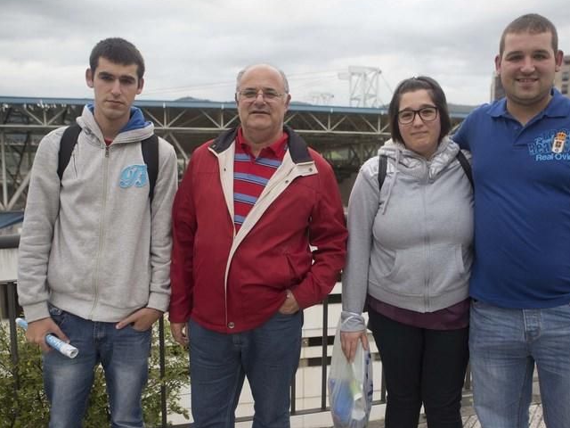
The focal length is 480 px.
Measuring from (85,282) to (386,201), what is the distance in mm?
1282

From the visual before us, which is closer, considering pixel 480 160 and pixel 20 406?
pixel 480 160

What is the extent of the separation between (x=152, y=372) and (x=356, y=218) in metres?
1.67

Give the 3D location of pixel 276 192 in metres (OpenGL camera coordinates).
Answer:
(-0.03, 0.09, -2.00)

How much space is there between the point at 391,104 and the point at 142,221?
3.88 ft

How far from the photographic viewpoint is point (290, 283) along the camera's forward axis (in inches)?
80.9

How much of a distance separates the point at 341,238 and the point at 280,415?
83cm

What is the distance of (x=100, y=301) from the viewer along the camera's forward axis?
2.01 m

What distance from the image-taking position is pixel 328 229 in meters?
2.11

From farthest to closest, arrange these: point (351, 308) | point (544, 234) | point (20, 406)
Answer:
point (20, 406) > point (351, 308) > point (544, 234)

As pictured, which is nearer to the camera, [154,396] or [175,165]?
[175,165]

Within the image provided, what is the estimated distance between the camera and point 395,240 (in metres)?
2.01

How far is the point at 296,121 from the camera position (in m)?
29.5

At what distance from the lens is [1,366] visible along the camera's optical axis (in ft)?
8.51

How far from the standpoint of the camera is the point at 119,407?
206 cm

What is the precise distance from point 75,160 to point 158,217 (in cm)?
39

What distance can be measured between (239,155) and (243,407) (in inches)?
372

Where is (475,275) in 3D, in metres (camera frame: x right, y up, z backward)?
(0.80, -0.26, -1.99)

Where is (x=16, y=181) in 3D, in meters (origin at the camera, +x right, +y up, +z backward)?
(-15.34, 1.86, -28.71)

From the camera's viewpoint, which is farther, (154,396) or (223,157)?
(154,396)

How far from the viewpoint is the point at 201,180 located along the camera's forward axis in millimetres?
2071

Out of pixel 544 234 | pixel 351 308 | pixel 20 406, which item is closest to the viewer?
pixel 544 234

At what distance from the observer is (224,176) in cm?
204
